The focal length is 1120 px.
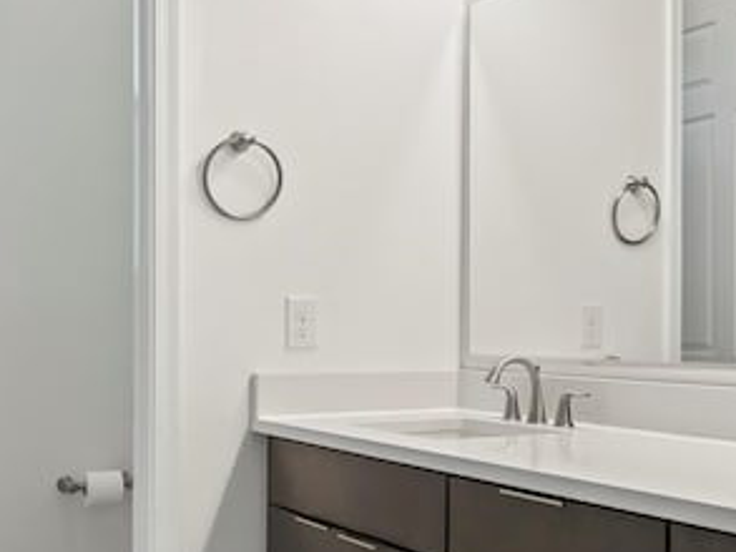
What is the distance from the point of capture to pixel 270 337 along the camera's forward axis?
2.45m

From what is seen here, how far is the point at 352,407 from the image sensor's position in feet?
8.24

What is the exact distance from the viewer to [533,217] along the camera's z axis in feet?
8.36

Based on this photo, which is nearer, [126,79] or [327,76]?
[327,76]

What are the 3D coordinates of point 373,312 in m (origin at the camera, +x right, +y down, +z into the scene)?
(0.01, 0.08, 2.59)

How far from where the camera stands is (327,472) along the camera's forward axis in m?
2.15

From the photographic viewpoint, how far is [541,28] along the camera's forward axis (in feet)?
8.29

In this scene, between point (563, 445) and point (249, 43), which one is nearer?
point (563, 445)

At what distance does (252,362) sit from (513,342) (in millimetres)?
593

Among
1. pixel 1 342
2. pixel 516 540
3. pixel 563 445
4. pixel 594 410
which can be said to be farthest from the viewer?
pixel 1 342

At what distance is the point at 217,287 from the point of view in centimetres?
240

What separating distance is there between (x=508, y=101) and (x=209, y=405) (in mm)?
970

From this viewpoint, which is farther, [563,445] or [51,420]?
[51,420]

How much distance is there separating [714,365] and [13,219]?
6.65 feet

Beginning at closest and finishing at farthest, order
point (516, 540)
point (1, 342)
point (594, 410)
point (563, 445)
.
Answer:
point (516, 540) < point (563, 445) < point (594, 410) < point (1, 342)

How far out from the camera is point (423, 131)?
2671 mm

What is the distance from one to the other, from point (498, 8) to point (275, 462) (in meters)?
1.16

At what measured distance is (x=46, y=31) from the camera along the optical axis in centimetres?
330

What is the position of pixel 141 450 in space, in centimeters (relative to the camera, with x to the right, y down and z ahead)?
(-46, 36, 236)

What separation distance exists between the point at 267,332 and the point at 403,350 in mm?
348

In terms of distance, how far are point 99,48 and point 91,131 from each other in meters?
0.24

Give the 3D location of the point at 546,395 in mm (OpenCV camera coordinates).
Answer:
(396, 265, 2447)

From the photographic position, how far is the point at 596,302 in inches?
93.3
